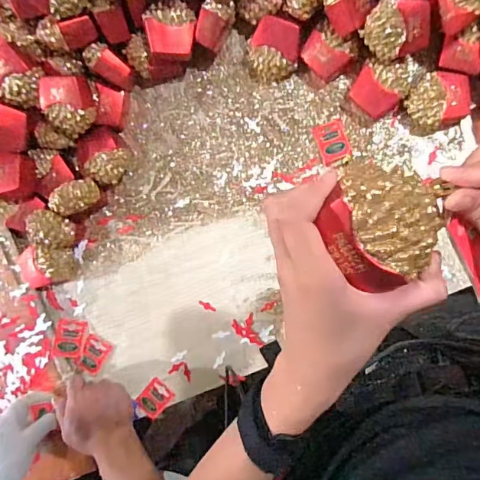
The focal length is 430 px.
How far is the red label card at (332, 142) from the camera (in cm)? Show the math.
Edge pixels: (325, 123), (339, 162)
True span: about 6.2 cm
Apparent span = sqrt((339 - 325)^2 + (162 - 123)^2) = 41 px
Depth = focal length * true span / apparent span = 430 * 6.2 / 41 = 65.0 cm
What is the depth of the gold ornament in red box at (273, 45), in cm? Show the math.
Edge pixels: (270, 15), (270, 82)
True span: about 9.8 cm
Apparent span = 82 - 15 = 67 px
Depth = focal length * true span / apparent span = 430 * 9.8 / 67 = 62.9 cm
